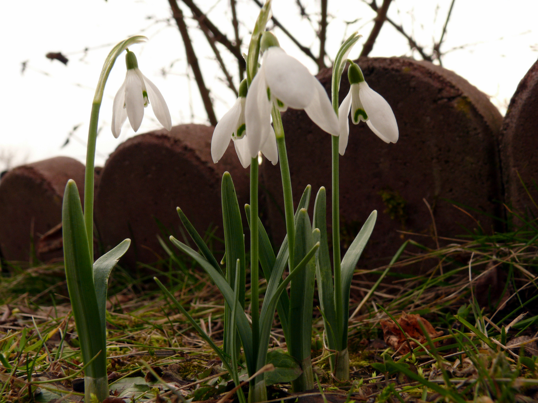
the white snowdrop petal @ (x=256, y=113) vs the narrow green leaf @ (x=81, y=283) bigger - The narrow green leaf.
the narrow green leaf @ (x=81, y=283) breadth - 9 mm.
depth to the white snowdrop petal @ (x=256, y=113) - 164 mm.
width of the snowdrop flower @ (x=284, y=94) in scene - 32 mm.
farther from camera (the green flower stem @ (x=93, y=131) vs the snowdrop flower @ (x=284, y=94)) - The green flower stem.
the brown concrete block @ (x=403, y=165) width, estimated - 156 mm.
